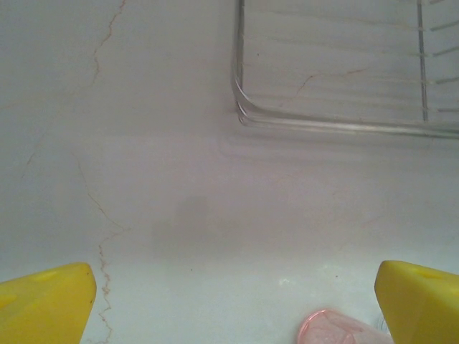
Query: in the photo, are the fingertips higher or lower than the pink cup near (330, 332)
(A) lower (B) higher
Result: B
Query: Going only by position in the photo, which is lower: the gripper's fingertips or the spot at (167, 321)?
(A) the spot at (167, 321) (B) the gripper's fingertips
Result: A
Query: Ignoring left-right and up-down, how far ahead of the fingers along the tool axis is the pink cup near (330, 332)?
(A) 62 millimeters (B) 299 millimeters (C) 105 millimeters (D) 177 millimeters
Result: C
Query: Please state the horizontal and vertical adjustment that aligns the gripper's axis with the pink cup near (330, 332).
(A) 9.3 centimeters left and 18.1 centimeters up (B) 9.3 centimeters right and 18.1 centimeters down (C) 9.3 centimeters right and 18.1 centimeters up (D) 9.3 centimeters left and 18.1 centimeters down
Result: B
